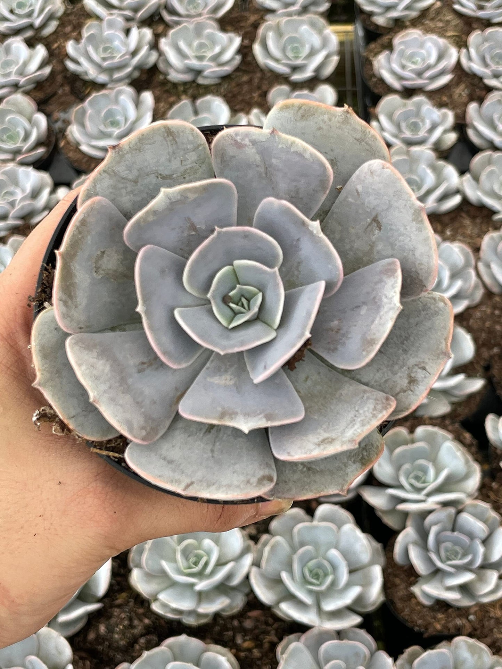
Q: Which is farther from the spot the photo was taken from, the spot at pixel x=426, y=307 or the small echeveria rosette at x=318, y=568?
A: small echeveria rosette at x=318, y=568
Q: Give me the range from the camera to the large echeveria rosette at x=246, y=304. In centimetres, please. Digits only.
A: 31.7
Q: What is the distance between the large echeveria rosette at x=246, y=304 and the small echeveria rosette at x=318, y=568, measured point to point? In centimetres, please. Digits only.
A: 21.2
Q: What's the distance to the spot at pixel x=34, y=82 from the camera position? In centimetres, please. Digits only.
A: 61.9
